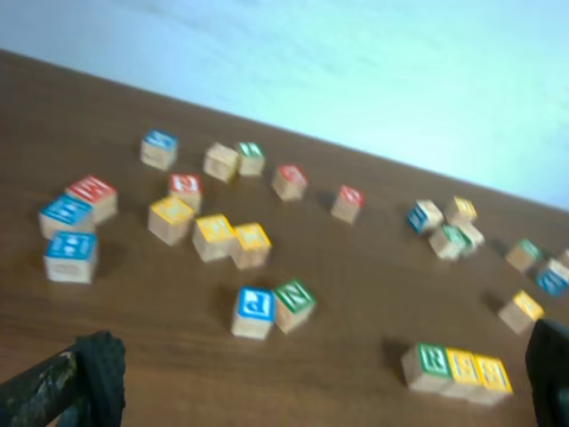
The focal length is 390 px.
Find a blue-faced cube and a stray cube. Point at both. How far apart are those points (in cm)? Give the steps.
Blue-faced cube: pixel (66, 215), depth: about 33.5 cm
Stray cube: pixel (71, 248), depth: about 31.1 cm
Difference in the image plane: about 3.3 cm
Depth difference = 33.5 - 31.1 = 2.4 cm
Straight-line distance = sqrt(difference in the image plane^2 + depth difference^2) = sqrt(3.3^2 + 2.4^2) = 4.1 cm
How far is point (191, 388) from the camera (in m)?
0.29
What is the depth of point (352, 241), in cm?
48.1
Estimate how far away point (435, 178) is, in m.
0.68
